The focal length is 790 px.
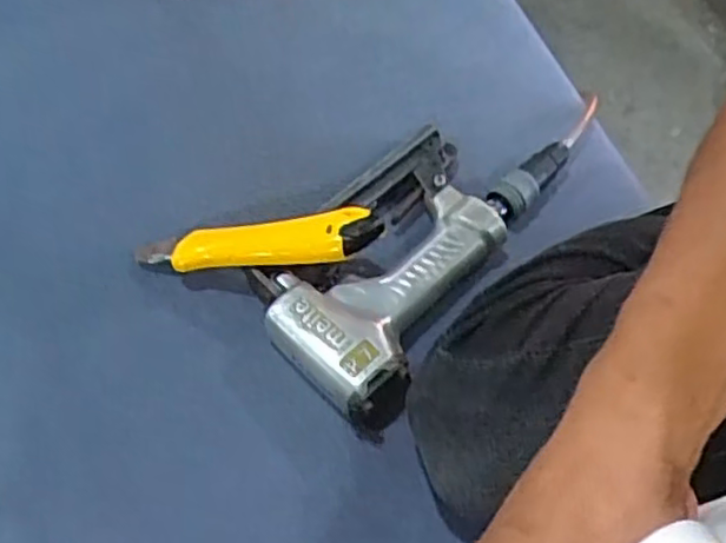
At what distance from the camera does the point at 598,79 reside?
63.27 inches

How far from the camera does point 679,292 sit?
0.815 feet

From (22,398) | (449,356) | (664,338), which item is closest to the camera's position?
(664,338)

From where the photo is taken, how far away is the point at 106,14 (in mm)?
616

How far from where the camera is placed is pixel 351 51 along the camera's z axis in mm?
613

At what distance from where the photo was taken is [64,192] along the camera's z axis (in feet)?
1.827

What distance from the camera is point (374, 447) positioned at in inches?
19.41

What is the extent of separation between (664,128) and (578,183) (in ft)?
3.561

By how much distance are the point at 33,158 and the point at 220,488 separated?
27.3 centimetres

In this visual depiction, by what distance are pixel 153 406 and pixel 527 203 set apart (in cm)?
29.2

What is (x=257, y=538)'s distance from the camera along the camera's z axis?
18.49 inches

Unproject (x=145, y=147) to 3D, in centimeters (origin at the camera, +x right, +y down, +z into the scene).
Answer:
(-15.8, -8.9, 57.0)

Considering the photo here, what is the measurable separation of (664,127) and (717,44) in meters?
0.242

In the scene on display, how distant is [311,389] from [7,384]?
19.6 cm

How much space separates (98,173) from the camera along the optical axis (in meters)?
0.563

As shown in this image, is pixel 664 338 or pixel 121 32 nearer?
pixel 664 338

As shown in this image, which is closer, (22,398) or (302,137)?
(22,398)

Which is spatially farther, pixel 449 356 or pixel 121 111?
pixel 121 111

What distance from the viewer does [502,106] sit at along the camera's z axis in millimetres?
638

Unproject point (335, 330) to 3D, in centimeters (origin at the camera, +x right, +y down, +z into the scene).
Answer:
(-1.7, 3.7, 48.7)

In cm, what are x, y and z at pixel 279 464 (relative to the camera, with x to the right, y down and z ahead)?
(-5.3, 12.3, 49.3)

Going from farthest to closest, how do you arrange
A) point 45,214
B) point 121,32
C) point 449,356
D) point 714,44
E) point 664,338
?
1. point 714,44
2. point 121,32
3. point 45,214
4. point 449,356
5. point 664,338

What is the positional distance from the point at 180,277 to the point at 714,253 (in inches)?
14.28
